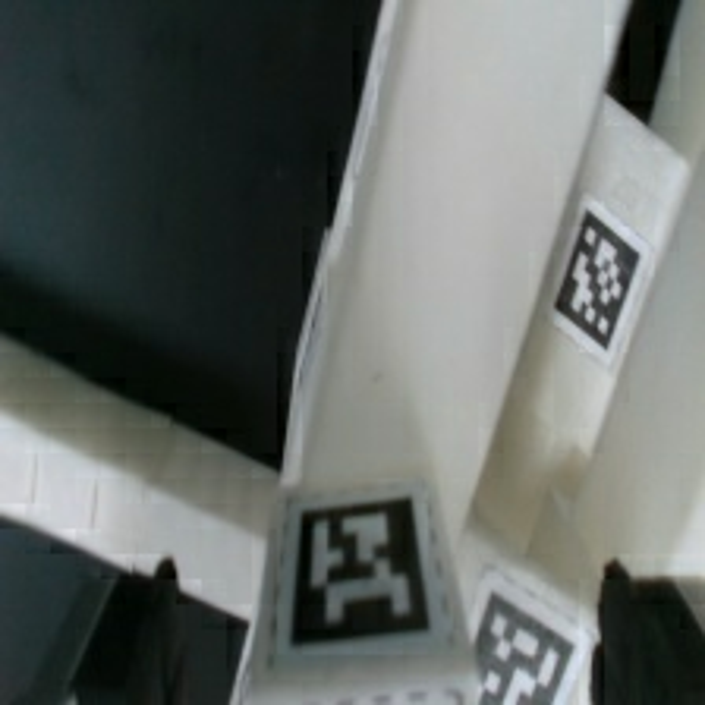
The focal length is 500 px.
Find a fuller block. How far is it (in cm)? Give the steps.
Location: (360, 602)
Edge pixels: (262, 593), (457, 593)
Span in pixels = 457 - 262 = 195 px
Real span ≈ 2.8 cm
Distance = focal length * real span / span in pixels = 500 * 2.8 / 195 = 7.2 cm
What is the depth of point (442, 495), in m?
0.09
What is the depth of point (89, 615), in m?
0.07
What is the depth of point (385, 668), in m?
0.06
